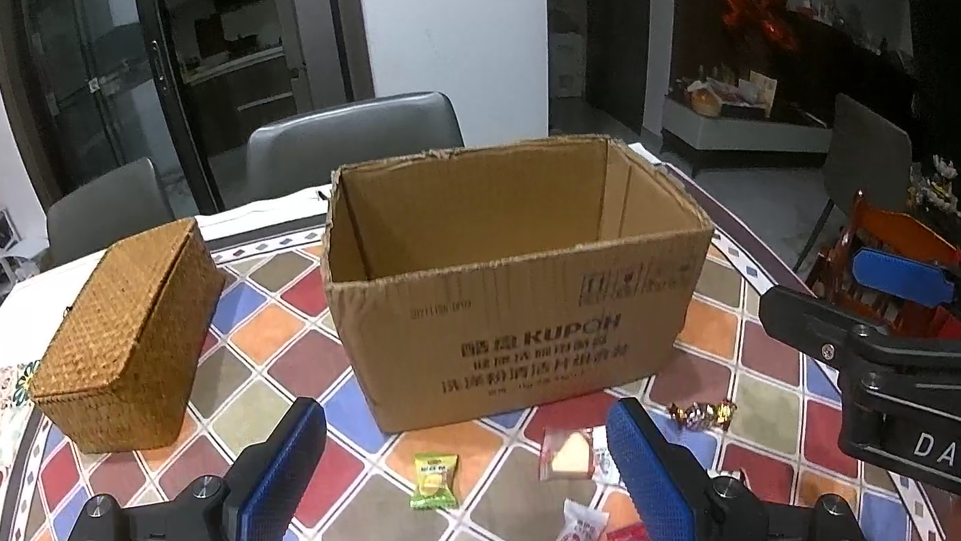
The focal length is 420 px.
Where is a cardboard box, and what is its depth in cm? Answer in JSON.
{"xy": [512, 332], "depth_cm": 24.0}
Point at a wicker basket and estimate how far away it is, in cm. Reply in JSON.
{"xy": [124, 332], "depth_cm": 26.9}
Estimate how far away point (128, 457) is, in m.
0.27
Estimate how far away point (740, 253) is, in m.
0.43
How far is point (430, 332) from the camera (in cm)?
22.7
